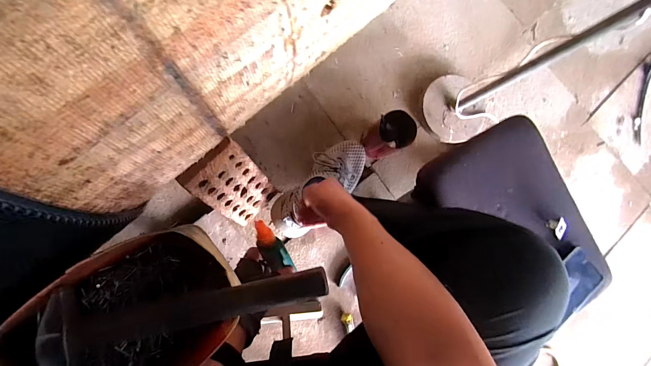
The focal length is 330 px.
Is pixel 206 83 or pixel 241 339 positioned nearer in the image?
pixel 206 83

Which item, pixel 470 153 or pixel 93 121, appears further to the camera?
pixel 470 153

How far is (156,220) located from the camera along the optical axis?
2.332 ft

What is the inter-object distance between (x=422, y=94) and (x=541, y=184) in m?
0.383

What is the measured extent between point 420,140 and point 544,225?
34.5 centimetres

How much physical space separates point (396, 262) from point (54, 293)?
0.330 m

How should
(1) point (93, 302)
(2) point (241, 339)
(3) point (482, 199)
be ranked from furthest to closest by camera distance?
(3) point (482, 199) > (2) point (241, 339) > (1) point (93, 302)

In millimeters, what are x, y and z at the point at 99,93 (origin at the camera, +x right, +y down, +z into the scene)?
(-145, -58, 210)

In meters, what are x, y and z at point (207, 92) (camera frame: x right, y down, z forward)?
(-0.099, -0.076, 0.274)

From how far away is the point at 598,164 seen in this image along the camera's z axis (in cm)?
92.0

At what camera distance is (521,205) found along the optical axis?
21.56 inches

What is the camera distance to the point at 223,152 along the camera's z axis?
20.49 inches

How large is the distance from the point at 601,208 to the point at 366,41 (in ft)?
2.651

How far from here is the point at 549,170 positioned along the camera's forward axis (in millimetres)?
564

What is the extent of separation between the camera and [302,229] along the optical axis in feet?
2.476

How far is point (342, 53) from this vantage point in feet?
2.607

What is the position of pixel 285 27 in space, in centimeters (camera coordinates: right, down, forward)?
(-3.5, -13.5, 28.4)

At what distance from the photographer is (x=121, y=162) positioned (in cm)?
26.5

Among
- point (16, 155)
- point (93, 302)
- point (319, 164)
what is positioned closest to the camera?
point (16, 155)

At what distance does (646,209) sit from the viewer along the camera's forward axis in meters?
0.932

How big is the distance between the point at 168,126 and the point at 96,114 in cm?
5.9

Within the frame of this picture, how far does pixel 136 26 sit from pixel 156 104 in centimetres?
6.0

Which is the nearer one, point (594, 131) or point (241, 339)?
point (241, 339)
